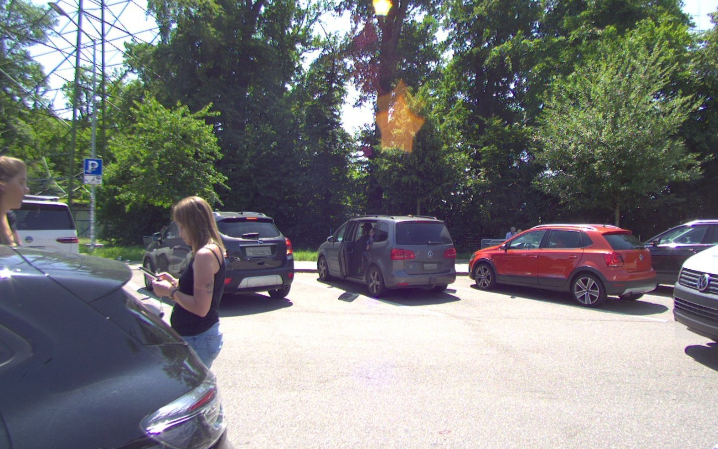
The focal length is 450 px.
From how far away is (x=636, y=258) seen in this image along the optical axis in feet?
26.3

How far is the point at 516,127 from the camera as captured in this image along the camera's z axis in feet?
87.5

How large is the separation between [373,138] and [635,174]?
1342cm

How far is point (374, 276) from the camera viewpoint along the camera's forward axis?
9.27 meters

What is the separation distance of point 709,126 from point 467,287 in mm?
19671

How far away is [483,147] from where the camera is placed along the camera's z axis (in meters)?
27.3

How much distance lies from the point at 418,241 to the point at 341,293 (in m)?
1.90

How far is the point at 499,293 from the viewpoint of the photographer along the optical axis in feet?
31.3

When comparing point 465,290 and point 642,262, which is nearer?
point 642,262

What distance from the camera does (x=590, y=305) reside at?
8132 mm

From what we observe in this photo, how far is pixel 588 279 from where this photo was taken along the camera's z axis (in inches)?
334

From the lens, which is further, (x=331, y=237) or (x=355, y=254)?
(x=331, y=237)

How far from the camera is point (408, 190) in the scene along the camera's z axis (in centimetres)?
1835

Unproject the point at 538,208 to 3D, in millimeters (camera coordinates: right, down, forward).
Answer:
(9276, -812, 23181)

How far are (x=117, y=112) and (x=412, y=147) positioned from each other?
19.9m

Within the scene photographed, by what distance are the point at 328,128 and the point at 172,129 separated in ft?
36.3

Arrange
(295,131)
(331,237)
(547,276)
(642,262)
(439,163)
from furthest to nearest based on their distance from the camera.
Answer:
(295,131) > (439,163) > (331,237) > (547,276) > (642,262)

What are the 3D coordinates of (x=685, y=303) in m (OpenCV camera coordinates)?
(3.90, 0.91, 5.35)

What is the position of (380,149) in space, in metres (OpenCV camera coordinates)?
(0.94, -3.05, 19.07)

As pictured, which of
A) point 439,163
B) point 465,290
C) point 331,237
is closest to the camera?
point 465,290

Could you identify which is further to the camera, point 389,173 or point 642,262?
point 389,173

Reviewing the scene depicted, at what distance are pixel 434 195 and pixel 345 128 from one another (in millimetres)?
9473

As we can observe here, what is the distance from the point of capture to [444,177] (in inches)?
707
